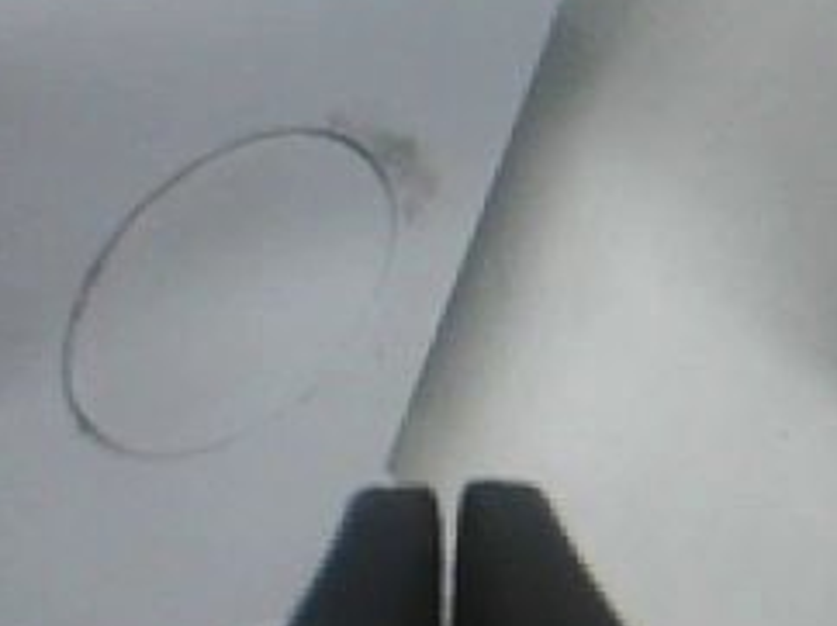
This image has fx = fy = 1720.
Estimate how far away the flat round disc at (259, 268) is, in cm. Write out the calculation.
Physical size ≈ 3.5 cm
Opposite edges: (83, 424), (376, 166)
Size in pixels = sqrt((376 - 83)^2 + (424 - 166)^2) = 390 px
Depth = focal length * physical size / size in pixels = 1720 * 3.5 / 390 = 15.4 cm
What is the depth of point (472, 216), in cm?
17.1
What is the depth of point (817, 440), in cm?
16.5
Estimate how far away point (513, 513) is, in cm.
11.2
